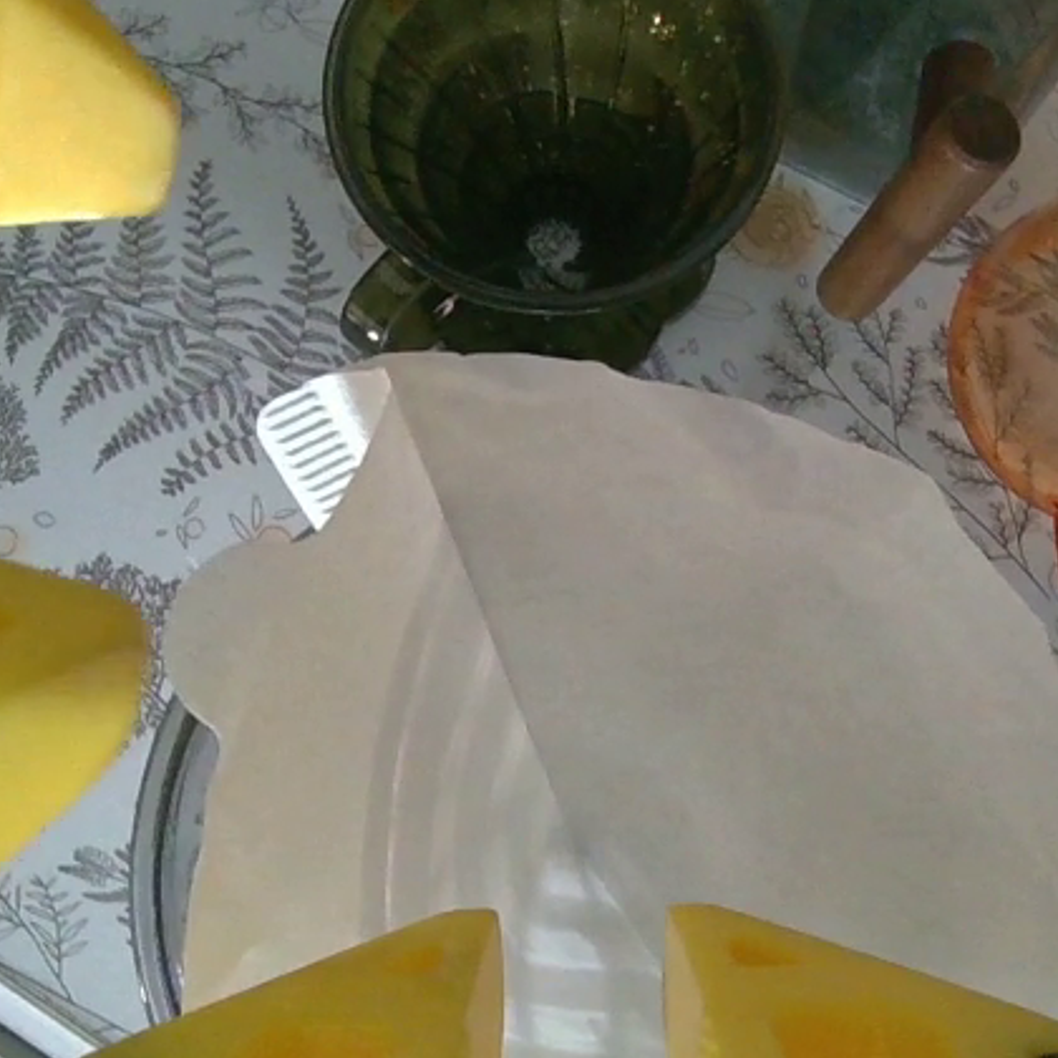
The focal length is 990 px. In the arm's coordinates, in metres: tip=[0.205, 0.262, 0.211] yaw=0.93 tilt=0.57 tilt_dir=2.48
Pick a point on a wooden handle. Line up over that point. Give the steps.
Wooden handle: pixel (971, 144)
Spot straight below the gripper: (581, 924)
Error right in the image: about 0.090 m
Error up in the image: about 0.143 m
Image right, in the arm's axes = (cos(yaw), sin(yaw)) = (cos(0.93), sin(0.93)) = (0.598, 0.802)
Image up, in the arm's axes = (-sin(yaw), cos(yaw)) = (-0.802, 0.598)
Move = error right * image right + error up * image up = 0.090 * (0.598, 0.802) + 0.143 * (-0.802, 0.598) = (-0.061, 0.158) m
Goal = tip + move = (0.205, 0.262) + (-0.061, 0.158) = (0.144, 0.420) m
Distance to move = sqrt((-0.061)^2 + 0.158^2) = 0.169 m
Lined up before moving (within 0.02 m)? 0.169 >= 0.02, so no
